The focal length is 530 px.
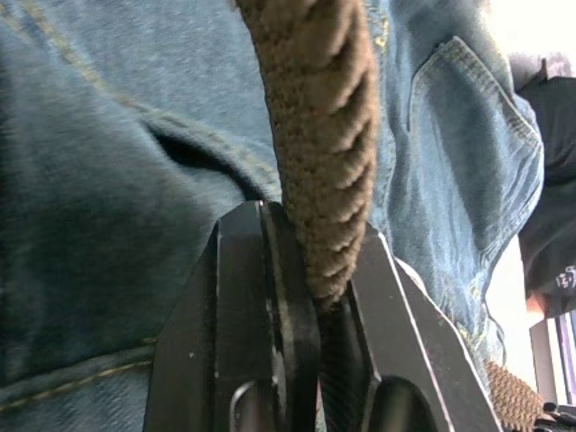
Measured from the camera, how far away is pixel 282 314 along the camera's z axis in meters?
0.064

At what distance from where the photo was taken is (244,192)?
0.433ft

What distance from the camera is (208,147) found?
123mm

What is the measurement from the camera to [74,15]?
0.341 ft

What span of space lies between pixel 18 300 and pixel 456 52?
10.75 inches

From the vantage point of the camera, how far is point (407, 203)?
22.1cm

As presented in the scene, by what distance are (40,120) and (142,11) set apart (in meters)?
0.046

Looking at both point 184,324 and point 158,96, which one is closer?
point 184,324

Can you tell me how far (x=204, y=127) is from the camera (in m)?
0.129

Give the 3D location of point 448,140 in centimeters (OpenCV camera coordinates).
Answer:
(8.7, -4.1, 28.8)

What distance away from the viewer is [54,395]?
8.8 cm

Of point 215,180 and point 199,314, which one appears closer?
point 199,314

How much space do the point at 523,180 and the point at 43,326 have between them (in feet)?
1.053

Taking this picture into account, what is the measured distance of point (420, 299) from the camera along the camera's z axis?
69 millimetres

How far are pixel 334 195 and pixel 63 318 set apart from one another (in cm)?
5.6

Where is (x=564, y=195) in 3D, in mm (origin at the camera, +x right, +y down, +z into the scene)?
(497, -38, 967)

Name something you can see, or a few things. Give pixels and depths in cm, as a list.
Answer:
- braided belt (312,82): 5.6 cm

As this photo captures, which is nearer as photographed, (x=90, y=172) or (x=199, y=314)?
(x=199, y=314)
